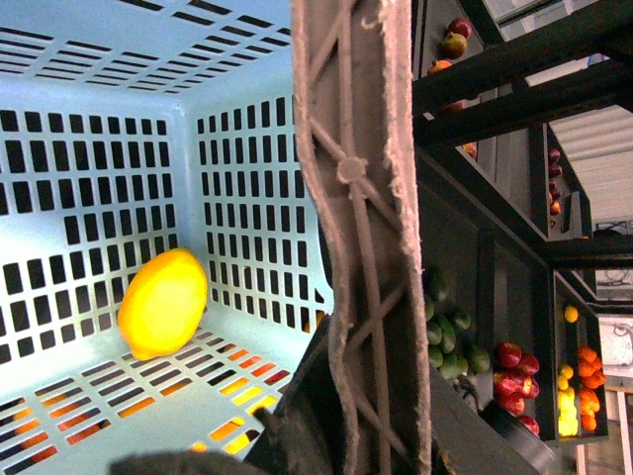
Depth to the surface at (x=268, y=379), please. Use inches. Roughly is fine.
approximately 12 inches
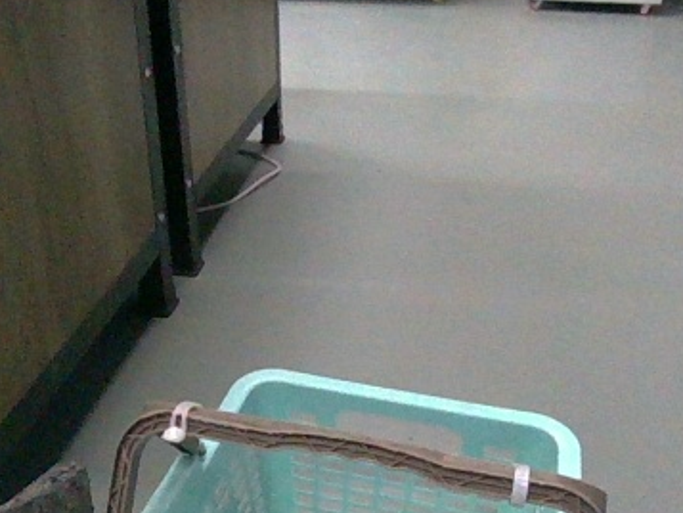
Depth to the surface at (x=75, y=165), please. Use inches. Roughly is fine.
approximately 31 inches
